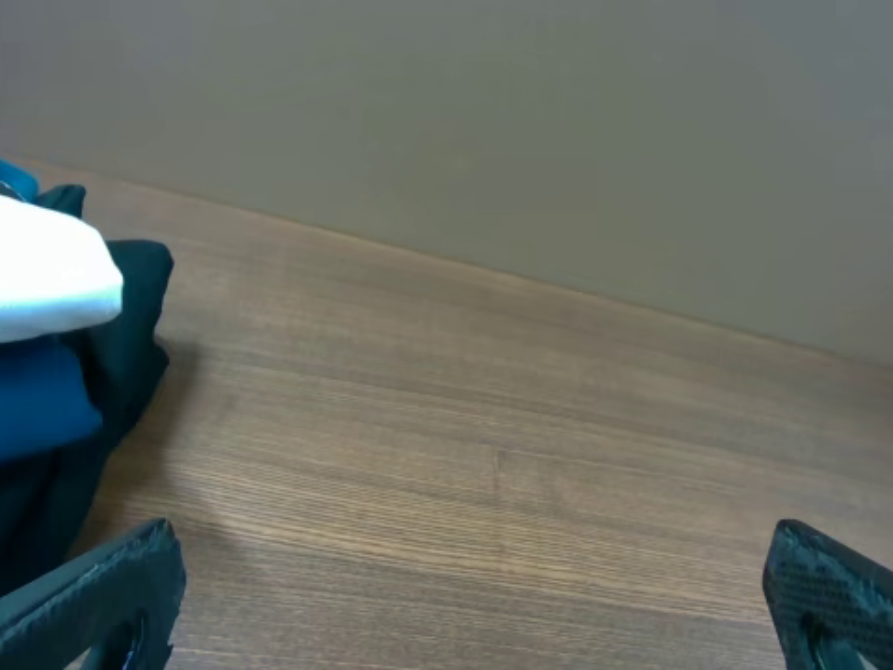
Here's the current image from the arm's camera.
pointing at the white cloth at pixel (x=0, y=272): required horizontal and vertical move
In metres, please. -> 0.151 m to the left and 0.007 m up should do it.
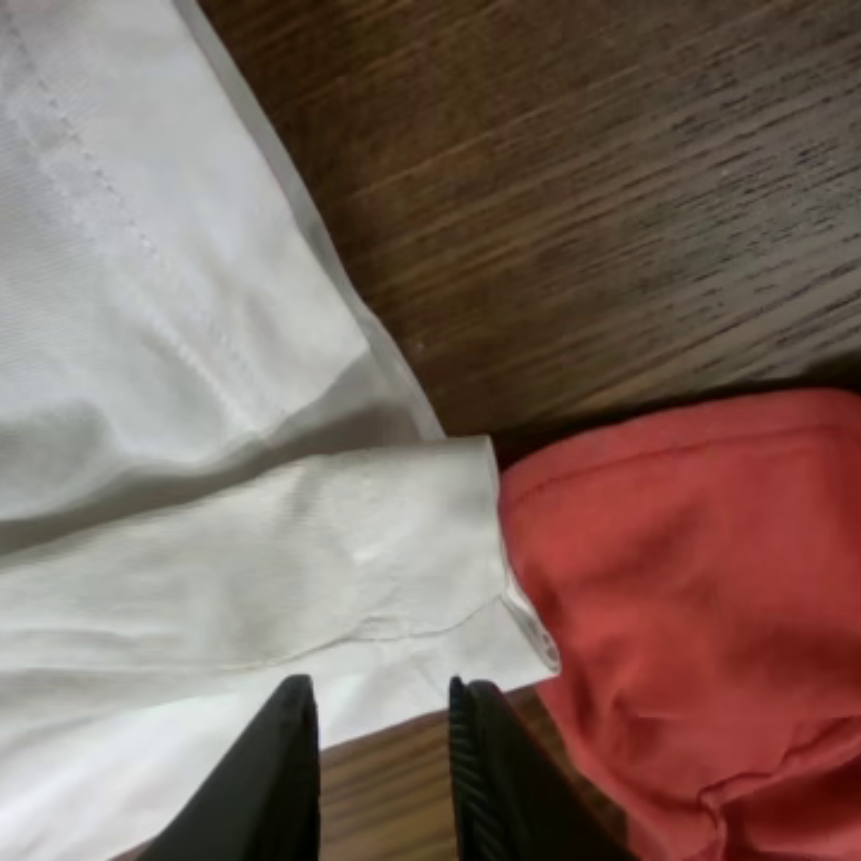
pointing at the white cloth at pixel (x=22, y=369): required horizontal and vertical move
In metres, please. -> 0.056 m to the left and 0.032 m up should do it.
